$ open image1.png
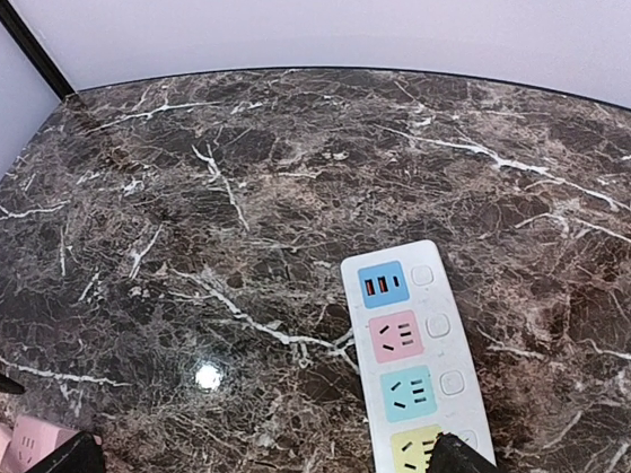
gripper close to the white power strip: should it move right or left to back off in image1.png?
left
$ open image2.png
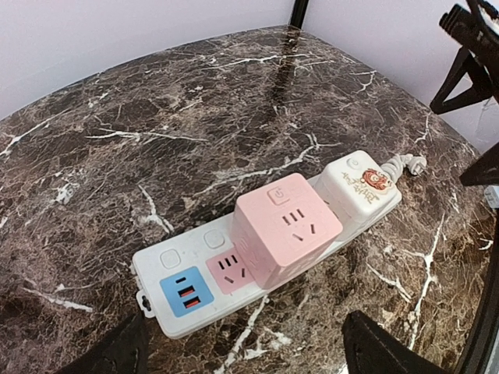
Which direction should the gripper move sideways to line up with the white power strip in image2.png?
left
